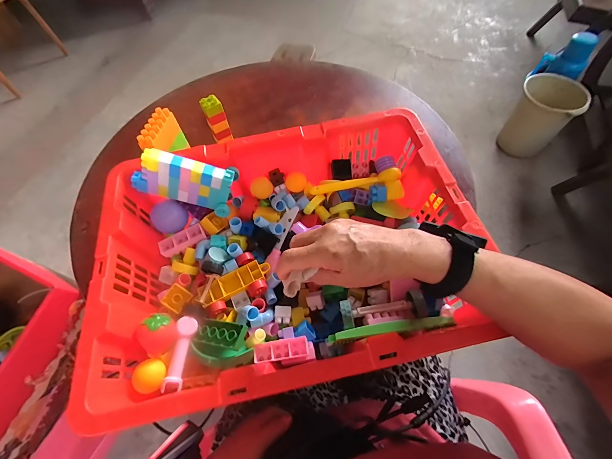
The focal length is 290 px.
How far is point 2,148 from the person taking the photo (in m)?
1.404

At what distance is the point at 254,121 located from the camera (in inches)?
27.58

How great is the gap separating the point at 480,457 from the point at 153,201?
1.755 ft

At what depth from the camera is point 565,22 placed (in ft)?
4.431

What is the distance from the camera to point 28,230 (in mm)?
1115

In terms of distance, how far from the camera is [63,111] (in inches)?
59.58

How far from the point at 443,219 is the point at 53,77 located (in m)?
2.164

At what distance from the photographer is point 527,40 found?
5.074ft

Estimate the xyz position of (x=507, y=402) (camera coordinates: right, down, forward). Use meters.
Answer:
(0.264, 0.226, 0.383)

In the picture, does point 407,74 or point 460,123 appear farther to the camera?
point 407,74

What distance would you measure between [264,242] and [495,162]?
1.077 meters

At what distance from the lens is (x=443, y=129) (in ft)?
2.118

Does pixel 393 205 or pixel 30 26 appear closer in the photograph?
pixel 393 205

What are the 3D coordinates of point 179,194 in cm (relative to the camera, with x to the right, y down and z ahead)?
(-19.7, -5.4, 45.5)

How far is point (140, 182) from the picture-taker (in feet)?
1.424

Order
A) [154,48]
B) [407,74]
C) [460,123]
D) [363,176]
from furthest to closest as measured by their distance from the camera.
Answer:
[154,48] > [407,74] > [460,123] > [363,176]

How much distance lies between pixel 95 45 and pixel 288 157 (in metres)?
2.046

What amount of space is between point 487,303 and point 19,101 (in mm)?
2162

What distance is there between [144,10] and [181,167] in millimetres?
2035

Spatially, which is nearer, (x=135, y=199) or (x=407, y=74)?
(x=135, y=199)

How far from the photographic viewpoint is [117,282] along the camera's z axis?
36.9cm

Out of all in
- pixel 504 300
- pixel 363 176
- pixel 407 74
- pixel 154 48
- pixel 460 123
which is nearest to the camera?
pixel 504 300

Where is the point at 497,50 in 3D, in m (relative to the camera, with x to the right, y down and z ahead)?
(1.014, -0.946, 1.552)
